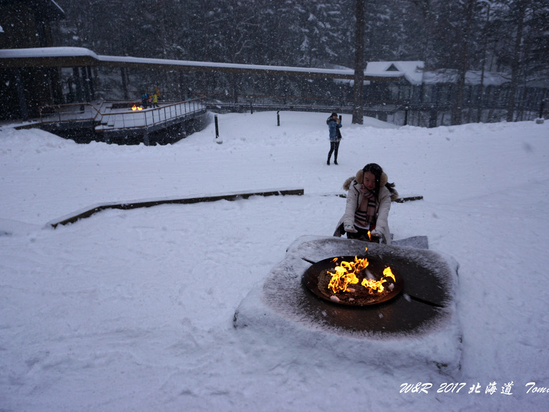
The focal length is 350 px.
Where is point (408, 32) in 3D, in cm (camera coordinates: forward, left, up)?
(5690, -2204, 2850)

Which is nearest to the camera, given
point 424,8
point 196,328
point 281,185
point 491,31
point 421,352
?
point 421,352

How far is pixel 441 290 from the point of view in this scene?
168 inches

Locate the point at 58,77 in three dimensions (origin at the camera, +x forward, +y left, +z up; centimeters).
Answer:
(2661, 1633, 977)

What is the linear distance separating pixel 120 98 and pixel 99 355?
4285 cm

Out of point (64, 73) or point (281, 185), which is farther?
point (64, 73)

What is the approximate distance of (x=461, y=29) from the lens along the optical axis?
33.9m

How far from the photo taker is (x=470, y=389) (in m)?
3.20

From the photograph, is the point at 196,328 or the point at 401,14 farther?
the point at 401,14

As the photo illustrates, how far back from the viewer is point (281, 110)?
32.3 m

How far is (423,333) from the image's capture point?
3562 mm

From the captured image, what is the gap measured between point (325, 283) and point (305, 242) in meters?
1.19

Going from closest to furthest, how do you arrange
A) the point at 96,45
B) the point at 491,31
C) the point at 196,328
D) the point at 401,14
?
the point at 196,328 → the point at 491,31 → the point at 96,45 → the point at 401,14

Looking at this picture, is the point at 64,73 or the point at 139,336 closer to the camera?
the point at 139,336

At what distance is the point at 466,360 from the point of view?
3509 mm

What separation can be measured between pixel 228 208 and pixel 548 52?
3853 cm

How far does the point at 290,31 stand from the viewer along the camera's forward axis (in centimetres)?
4511

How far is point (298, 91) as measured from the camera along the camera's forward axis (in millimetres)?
42217

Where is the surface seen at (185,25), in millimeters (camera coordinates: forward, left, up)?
(42874, 10948, 22108)

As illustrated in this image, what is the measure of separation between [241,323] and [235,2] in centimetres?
4522

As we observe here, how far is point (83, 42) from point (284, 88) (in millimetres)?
27144

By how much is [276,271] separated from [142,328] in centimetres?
180

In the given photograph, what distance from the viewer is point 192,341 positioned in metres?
3.84
